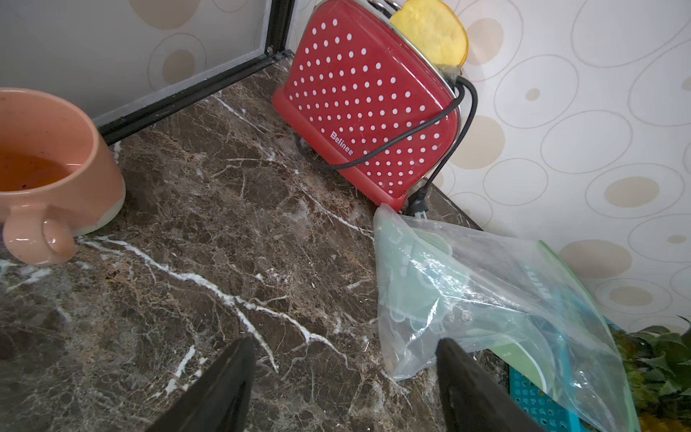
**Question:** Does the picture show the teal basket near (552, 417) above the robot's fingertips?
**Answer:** no

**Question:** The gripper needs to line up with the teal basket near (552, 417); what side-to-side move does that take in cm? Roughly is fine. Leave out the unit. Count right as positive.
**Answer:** 27

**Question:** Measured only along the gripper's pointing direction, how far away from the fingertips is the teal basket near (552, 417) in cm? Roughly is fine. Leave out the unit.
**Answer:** 10

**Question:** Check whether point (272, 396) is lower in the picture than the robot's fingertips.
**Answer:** yes

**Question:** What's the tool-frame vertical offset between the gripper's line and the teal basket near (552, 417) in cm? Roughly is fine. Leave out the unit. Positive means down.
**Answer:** 27

